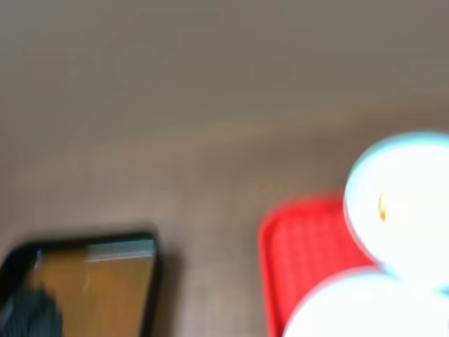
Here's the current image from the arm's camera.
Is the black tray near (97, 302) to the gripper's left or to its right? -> left
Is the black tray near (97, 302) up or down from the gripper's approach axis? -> down
